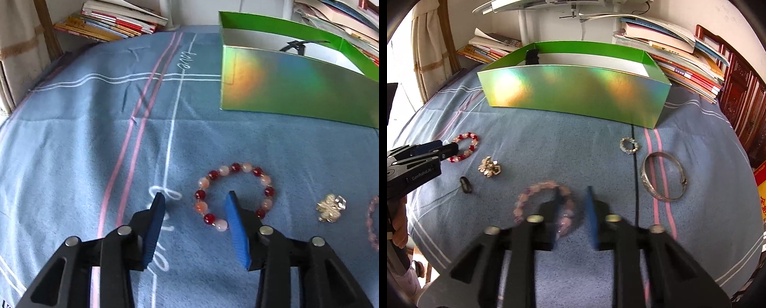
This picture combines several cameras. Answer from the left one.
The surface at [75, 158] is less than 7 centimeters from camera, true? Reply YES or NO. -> NO.
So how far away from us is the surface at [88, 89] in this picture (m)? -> 0.234
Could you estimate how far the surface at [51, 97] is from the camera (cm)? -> 25.6
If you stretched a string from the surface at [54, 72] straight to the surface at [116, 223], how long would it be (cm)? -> 44.1
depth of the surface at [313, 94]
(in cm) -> 14.7
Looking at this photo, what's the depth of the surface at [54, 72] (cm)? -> 33.1
